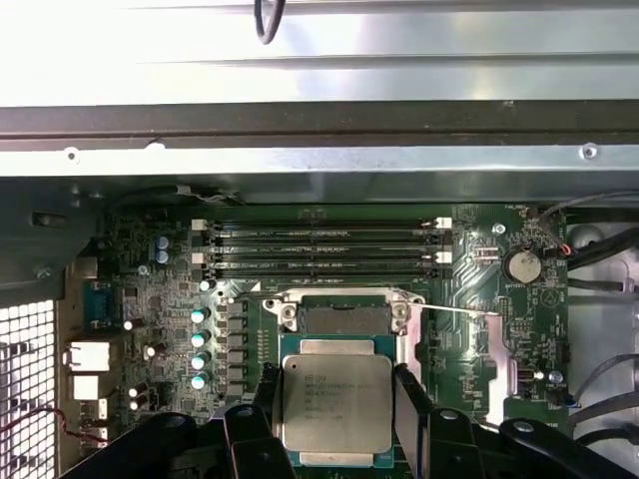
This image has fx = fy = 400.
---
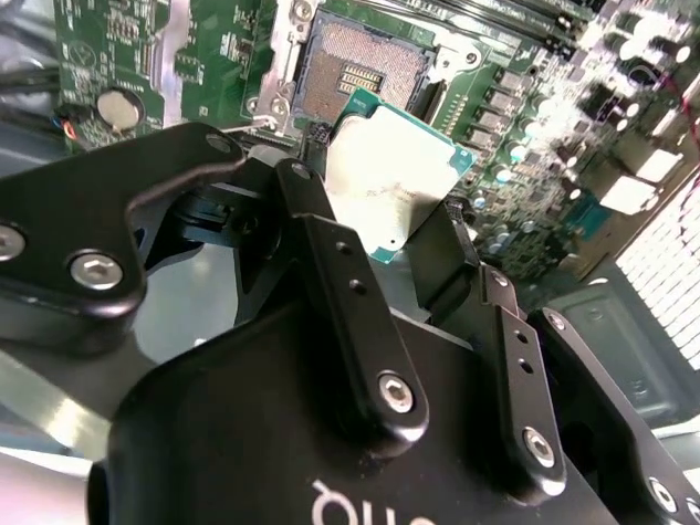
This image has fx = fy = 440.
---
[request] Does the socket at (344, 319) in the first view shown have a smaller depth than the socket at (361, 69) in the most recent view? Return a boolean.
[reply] false
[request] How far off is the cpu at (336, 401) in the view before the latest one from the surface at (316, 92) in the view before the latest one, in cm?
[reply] 21.2
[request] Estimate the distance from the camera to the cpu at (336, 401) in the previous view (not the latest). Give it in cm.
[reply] 15.2
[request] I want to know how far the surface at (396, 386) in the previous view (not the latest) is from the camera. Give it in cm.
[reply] 14.3
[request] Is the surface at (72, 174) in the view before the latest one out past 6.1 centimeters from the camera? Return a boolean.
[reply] true
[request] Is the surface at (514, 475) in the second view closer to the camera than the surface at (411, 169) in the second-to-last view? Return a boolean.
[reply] true
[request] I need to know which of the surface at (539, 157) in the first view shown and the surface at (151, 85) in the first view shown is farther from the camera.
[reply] surface at (151, 85) in the first view shown
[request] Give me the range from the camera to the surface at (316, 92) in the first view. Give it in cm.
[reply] 28.0
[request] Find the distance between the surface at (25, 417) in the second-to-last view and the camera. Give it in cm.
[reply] 19.7
